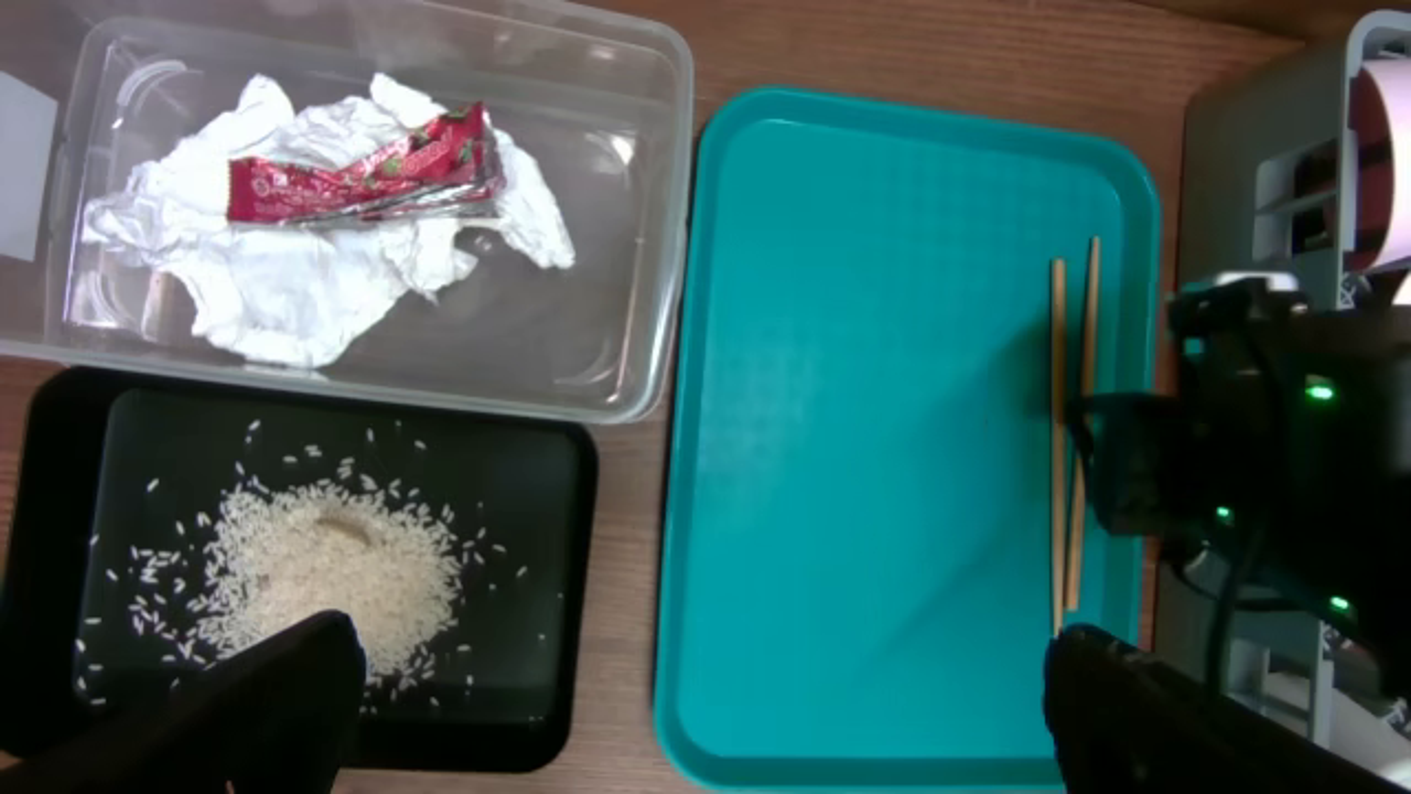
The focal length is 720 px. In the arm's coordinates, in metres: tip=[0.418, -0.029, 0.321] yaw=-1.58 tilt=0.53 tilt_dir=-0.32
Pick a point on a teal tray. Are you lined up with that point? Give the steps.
Teal tray: pixel (854, 640)
Spot straight below the gripper: (607, 482)
Error right in the picture ~ 0.151 m
Error up in the picture ~ -0.097 m
Picture right, in the arm's axes = (cos(yaw), sin(yaw)) = (cos(-1.58), sin(-1.58)) = (-0.009, -1.000)
Picture up, in the arm's axes = (-sin(yaw), cos(yaw)) = (1.000, -0.009)
Move = error right * picture right + error up * picture up = 0.151 * (-0.009, -1.000) + (-0.097) * (1.000, -0.009) = (-0.098, -0.150) m
Target = tip + move = (0.418, -0.029) + (-0.098, -0.150) = (0.320, -0.179) m
Length of the move = sqrt((-0.098)**2 + (-0.150)**2) = 0.179 m
Lined up (within 0.02 m)? 0.179 >= 0.02, so no
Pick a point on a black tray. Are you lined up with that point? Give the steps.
Black tray: pixel (508, 470)
Spot straight below the gripper: (607, 482)
Error right in the picture ~ -0.056 m
Error up in the picture ~ 0.006 m
Picture right, in the arm's axes = (cos(yaw), sin(yaw)) = (cos(-1.58), sin(-1.58)) = (-0.009, -1.000)
Picture up, in the arm's axes = (-sin(yaw), cos(yaw)) = (1.000, -0.009)
Move = error right * picture right + error up * picture up = -0.056 * (-0.009, -1.000) + 0.006 * (1.000, -0.009) = (0.007, 0.056) m
Target = tip + move = (0.418, -0.029) + (0.007, 0.056) = (0.425, 0.027) m
Length of the move = sqrt(0.007**2 + 0.056**2) = 0.056 m
Lined up (within 0.02 m)? 0.056 >= 0.02, so no
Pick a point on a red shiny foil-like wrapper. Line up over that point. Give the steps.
Red shiny foil-like wrapper: pixel (444, 162)
Spot straight below the gripper: (607, 482)
Error right in the picture ~ -0.087 m
Error up in the picture ~ 0.166 m
Picture right, in the arm's axes = (cos(yaw), sin(yaw)) = (cos(-1.58), sin(-1.58)) = (-0.009, -1.000)
Picture up, in the arm's axes = (-sin(yaw), cos(yaw)) = (1.000, -0.009)
Move = error right * picture right + error up * picture up = -0.087 * (-0.009, -1.000) + 0.166 * (1.000, -0.009) = (0.167, 0.086) m
Target = tip + move = (0.418, -0.029) + (0.167, 0.086) = (0.585, 0.057) m
Length of the move = sqrt(0.167**2 + 0.086**2) = 0.188 m
Lined up already (within 0.02 m)? 0.188 >= 0.02, so no
